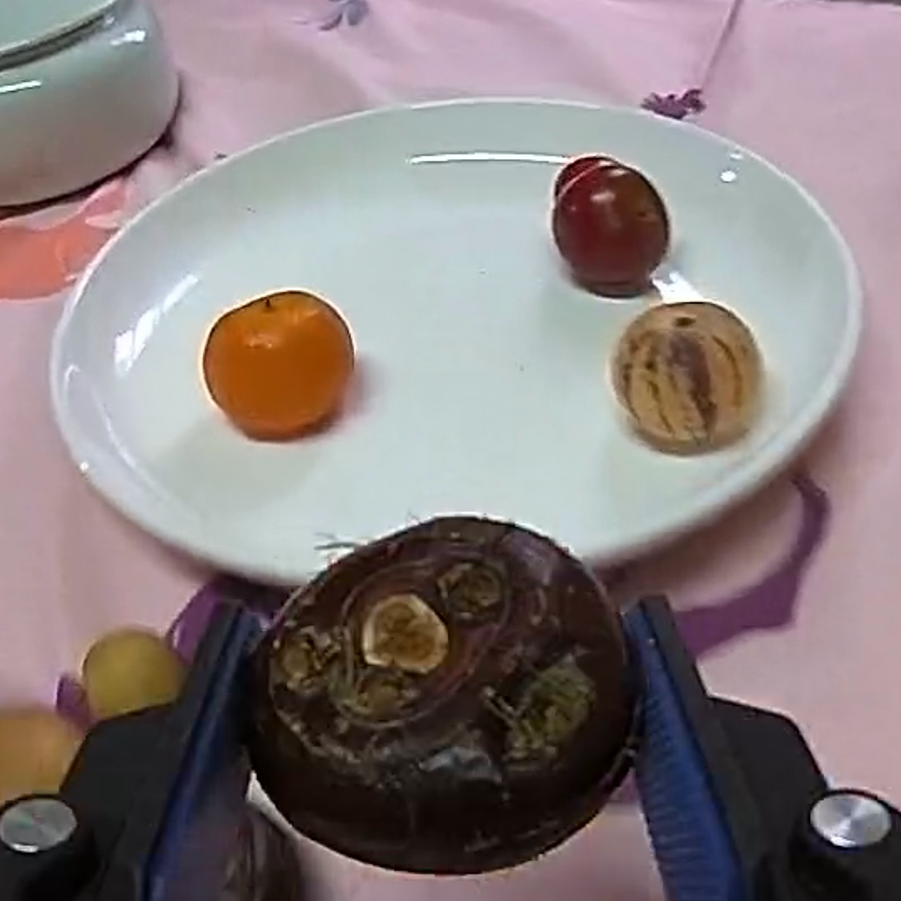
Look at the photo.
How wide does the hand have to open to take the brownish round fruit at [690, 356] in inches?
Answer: About 1.6 in.
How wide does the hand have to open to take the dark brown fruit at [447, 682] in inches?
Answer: About 1.5 in.
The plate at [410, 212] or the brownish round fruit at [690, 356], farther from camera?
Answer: My answer is the plate.
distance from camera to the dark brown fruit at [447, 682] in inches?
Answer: The depth is 3.9 in.
